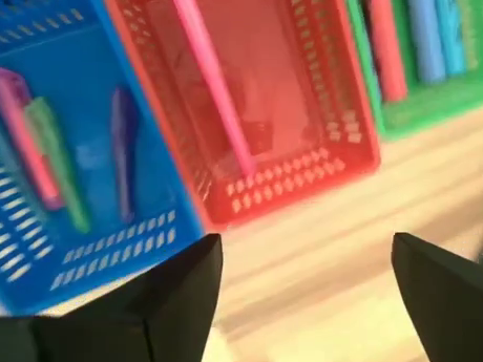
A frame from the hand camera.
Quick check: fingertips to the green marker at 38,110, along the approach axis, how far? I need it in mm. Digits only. 103
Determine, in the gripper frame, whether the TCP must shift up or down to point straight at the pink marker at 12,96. up
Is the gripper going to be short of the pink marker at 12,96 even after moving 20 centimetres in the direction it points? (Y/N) N
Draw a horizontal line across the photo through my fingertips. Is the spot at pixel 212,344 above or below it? below
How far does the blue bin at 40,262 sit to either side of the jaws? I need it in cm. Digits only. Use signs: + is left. 15.6
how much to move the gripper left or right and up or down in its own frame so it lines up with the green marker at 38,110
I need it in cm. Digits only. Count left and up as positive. (15.1, 3.3)
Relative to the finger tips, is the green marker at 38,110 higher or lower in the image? higher
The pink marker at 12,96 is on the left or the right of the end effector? left
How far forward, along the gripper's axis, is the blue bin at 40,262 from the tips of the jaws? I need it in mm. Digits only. 80
